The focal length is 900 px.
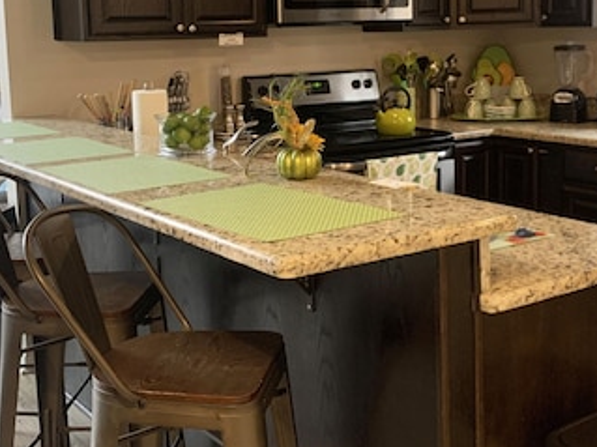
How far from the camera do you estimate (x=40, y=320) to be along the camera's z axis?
7.17ft

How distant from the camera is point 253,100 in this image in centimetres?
433

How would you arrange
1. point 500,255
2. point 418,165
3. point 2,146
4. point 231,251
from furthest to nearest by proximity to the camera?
point 418,165, point 2,146, point 500,255, point 231,251

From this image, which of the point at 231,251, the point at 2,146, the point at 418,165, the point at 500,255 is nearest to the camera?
the point at 231,251

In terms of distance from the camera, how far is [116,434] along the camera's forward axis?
1.75 m

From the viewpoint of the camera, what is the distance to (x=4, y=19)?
3695mm

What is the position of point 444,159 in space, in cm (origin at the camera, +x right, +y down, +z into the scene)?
(70, -31, 426)

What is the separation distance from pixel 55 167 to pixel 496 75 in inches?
123

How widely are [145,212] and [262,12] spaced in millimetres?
2307

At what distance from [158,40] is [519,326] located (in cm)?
268

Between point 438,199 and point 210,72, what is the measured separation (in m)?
2.55

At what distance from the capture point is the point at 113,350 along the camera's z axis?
1.88 metres

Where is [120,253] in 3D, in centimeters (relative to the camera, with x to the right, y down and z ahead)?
(-57, 9, 291)

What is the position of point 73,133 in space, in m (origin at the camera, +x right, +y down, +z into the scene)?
(-0.81, -0.32, 3.20)

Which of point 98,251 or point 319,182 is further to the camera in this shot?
point 98,251

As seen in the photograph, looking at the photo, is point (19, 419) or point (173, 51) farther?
point (173, 51)

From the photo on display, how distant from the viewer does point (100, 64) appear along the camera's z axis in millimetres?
3963

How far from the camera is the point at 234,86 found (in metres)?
4.33

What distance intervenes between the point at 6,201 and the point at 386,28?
6.74 ft

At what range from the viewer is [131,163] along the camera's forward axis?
8.28ft

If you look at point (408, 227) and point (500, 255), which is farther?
point (500, 255)

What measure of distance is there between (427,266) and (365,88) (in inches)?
123

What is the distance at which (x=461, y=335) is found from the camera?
5.66ft
